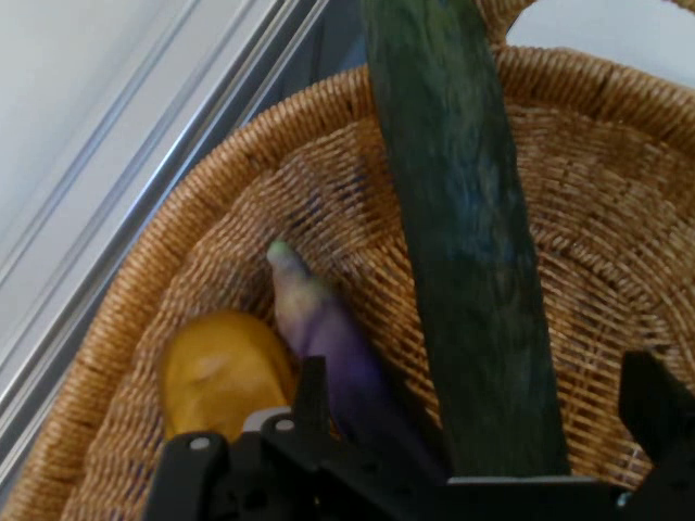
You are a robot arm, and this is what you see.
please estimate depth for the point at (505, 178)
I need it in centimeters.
18.9 cm.
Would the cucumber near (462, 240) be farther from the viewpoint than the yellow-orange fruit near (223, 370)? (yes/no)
No.
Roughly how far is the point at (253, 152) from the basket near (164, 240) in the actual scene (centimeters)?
4.7 cm.
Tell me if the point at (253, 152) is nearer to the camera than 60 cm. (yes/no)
Yes.
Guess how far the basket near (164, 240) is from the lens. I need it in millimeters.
247 mm.
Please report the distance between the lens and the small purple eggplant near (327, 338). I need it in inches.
10.2 in.
